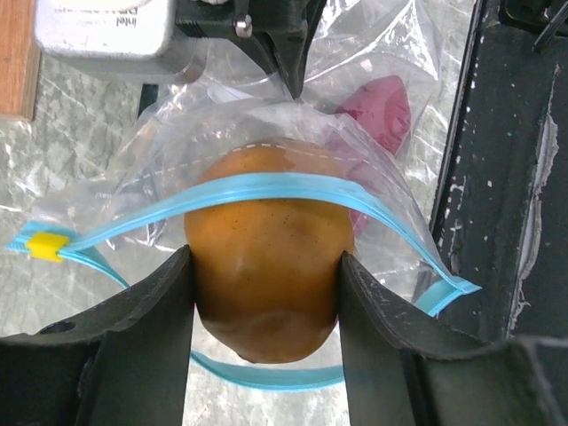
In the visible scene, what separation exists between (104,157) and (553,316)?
34.7 cm

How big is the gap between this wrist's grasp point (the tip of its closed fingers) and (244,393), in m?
0.161

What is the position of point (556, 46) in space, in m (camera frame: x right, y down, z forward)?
(0.215, -0.131, 0.297)

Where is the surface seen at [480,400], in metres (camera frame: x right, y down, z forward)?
(0.024, 0.023, 0.046)

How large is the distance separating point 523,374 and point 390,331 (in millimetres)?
39

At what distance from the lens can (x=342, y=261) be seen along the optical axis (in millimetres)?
133

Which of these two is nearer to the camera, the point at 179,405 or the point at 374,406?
the point at 374,406

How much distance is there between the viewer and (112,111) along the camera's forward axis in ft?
0.927

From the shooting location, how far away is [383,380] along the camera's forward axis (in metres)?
0.079

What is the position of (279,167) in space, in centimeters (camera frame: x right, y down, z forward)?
(-0.2, -1.6, 13.6)

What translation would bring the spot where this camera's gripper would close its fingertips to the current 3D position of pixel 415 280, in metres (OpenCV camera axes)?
(0.101, 0.031, 0.129)

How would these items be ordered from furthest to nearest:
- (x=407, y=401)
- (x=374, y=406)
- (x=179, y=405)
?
(x=179, y=405), (x=374, y=406), (x=407, y=401)

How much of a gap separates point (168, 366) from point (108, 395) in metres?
0.034

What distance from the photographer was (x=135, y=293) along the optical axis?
0.321 ft

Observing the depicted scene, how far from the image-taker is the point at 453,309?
27.6 cm

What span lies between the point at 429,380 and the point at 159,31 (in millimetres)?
92

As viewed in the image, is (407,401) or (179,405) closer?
(407,401)

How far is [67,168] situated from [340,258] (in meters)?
0.231

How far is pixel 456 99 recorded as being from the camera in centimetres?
29.3

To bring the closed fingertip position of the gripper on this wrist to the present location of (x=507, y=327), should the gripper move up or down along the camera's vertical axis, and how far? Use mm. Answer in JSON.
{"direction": "down", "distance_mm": 65}

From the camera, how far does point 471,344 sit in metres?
0.065

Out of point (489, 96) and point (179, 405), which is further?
point (489, 96)

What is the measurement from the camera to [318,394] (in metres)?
0.268

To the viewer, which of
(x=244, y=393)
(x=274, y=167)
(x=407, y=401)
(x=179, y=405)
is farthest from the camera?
(x=244, y=393)

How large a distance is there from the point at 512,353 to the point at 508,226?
0.284 m

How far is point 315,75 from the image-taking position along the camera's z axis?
28.6 centimetres

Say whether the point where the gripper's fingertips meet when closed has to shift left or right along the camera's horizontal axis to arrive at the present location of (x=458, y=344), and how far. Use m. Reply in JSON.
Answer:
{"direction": "right", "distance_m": 0.034}
